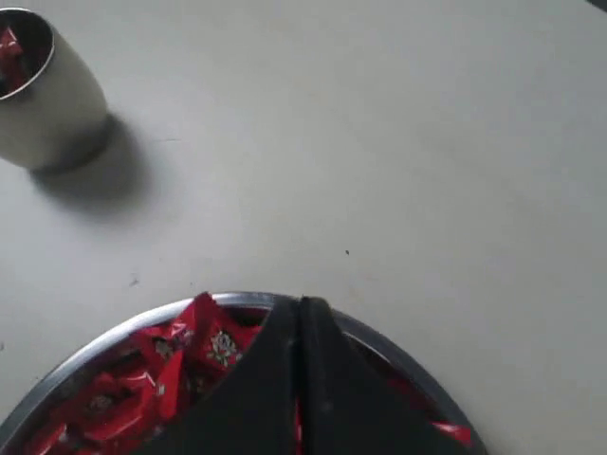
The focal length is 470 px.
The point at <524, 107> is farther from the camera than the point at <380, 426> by 9.4 inches.
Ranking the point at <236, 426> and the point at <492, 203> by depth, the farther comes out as the point at <492, 203>.
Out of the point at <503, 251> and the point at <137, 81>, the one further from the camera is the point at <137, 81>.
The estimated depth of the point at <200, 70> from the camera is 13.3 inches.
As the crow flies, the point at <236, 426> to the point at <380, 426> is 0.8 inches.
